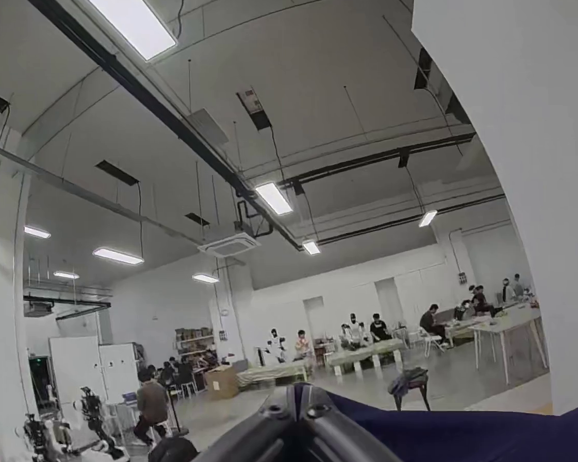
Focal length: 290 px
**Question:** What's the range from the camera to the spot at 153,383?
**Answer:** Roughly 363.5 centimetres.

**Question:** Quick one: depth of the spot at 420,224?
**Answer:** Its depth is about 776.6 centimetres.

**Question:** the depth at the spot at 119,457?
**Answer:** Depth: 255.2 centimetres.

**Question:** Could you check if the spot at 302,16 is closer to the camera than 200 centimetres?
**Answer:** no

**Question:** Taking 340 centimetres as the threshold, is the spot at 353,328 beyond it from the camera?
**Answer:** yes

